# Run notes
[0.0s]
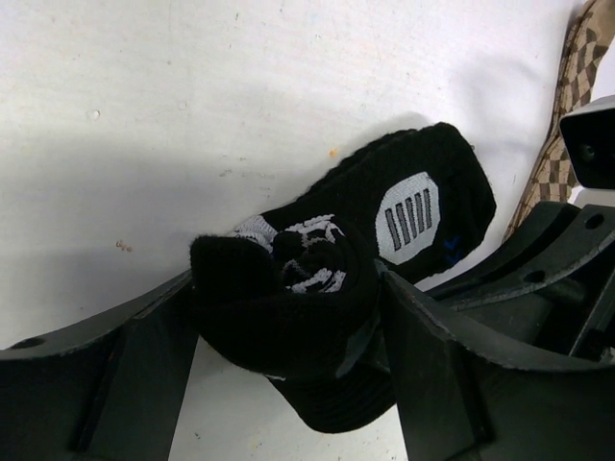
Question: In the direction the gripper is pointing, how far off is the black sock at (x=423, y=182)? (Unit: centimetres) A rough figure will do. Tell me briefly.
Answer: 7 cm.

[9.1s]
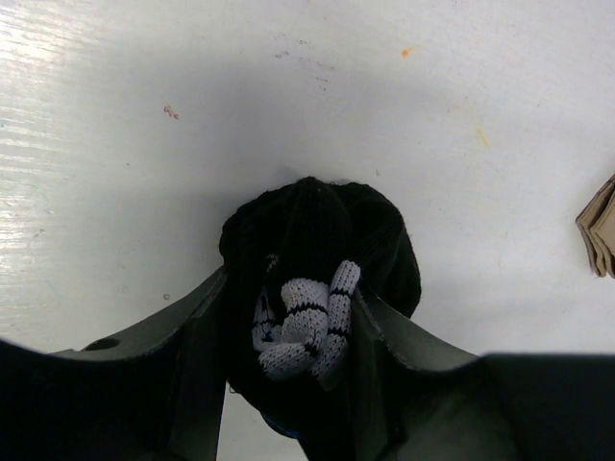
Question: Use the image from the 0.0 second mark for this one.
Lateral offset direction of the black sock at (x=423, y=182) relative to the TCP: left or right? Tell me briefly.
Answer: Looks like right.

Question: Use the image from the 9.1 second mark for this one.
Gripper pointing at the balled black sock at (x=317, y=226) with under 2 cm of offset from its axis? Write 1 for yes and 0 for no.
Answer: 0

